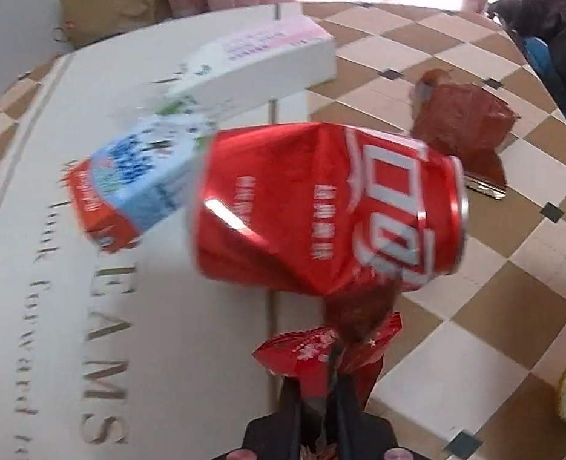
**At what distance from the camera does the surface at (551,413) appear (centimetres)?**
12.5 centimetres.

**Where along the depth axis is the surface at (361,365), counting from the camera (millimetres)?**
121 millimetres.

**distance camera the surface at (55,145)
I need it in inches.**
9.8 inches.

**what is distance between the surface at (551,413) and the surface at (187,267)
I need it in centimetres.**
19.5 centimetres.

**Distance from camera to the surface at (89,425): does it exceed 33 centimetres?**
Nope.

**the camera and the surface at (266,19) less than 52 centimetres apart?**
Yep.

